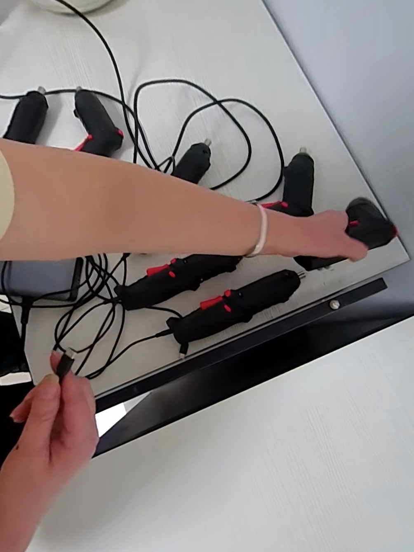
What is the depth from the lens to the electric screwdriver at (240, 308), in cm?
44.6
